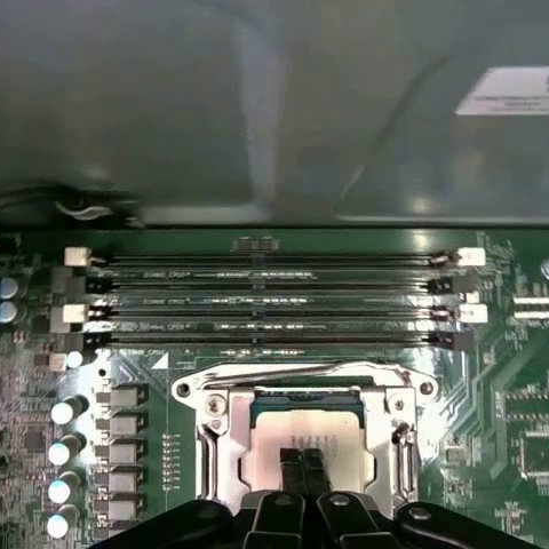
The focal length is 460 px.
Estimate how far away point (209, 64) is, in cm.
7.2
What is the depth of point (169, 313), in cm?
17.7
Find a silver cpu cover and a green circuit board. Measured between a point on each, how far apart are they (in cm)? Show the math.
Silver cpu cover: at (366, 437), depth: about 16.7 cm
Green circuit board: at (524, 428), depth: about 17.6 cm
Gap across the image: about 6.4 cm
Depth gap = 17.6 - 16.7 = 0.9 cm
Total distance = sqrt(gap across the image^2 + depth gap^2) = sqrt(6.4^2 + 0.9^2) = 6.5 cm
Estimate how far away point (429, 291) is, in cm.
17.6
